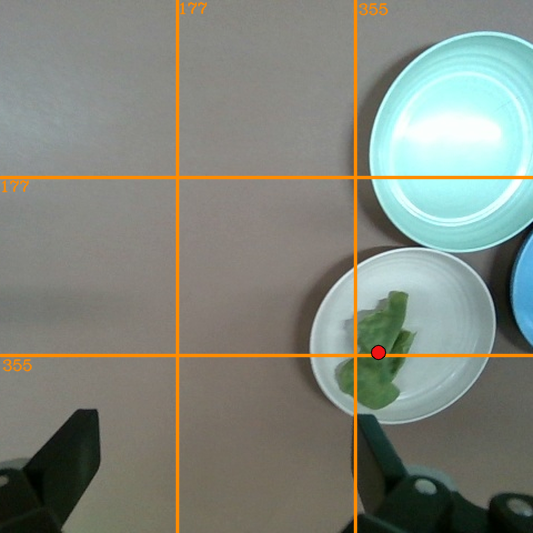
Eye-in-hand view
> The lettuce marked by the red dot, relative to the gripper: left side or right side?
Right, that's it.
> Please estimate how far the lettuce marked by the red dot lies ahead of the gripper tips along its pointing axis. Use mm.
Roughly 262 millimetres.
